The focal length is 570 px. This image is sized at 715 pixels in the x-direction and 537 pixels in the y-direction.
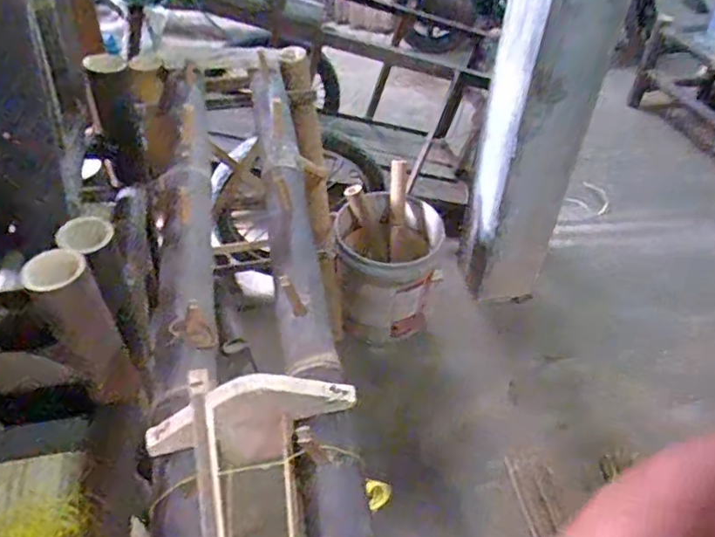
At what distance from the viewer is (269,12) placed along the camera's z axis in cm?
143.6

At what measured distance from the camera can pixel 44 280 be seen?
758mm

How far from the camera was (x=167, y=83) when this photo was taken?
1038 millimetres

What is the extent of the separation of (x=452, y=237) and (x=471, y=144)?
0.53 meters

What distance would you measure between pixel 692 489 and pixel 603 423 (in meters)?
1.55

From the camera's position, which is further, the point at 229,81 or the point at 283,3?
the point at 283,3

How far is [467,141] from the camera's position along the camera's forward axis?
2.19 metres

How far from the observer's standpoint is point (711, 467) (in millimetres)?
338

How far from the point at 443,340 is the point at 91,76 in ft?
3.84

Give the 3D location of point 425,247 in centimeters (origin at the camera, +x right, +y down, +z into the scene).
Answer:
(21.3, -6.5, 172.4)

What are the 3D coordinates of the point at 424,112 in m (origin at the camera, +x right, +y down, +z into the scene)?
(0.341, -0.789, 2.823)

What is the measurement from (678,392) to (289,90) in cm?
143.8

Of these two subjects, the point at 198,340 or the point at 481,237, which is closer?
the point at 198,340

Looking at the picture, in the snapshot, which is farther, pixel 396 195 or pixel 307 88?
pixel 396 195

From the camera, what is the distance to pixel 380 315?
1.68 m

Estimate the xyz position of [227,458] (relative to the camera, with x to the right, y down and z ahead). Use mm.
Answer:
(-127, 187, 571)

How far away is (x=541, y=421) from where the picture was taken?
1769 mm

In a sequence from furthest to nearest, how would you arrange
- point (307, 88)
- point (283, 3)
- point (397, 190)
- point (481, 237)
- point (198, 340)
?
point (481, 237), point (397, 190), point (283, 3), point (307, 88), point (198, 340)

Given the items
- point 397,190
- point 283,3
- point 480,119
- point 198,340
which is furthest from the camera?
point 480,119

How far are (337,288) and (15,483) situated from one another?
0.91 metres

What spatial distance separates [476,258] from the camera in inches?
75.80

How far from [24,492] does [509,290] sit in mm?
1575

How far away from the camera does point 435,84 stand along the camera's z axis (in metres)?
2.56
